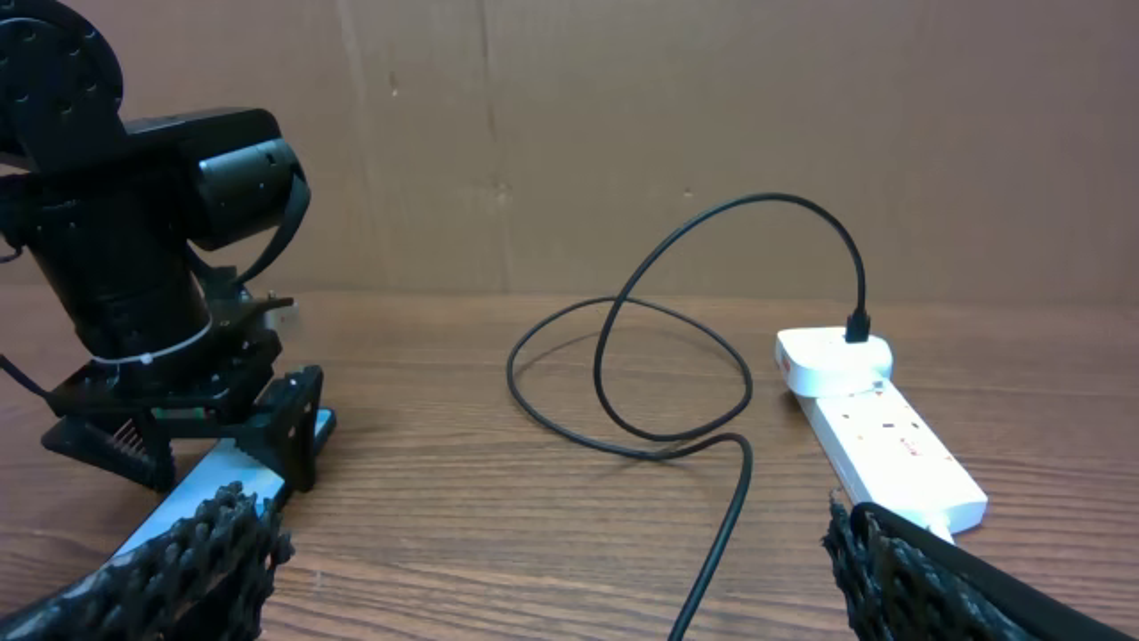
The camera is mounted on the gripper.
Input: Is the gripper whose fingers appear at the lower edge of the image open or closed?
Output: Open
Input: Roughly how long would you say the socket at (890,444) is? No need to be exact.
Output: Approx. 11 cm
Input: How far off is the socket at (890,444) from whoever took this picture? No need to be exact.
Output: Approx. 35 cm
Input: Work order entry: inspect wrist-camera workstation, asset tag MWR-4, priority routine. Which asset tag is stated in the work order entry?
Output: MWR-4
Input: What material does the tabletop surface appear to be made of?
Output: Wood
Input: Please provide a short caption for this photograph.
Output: Robot arm and charging cable on a table
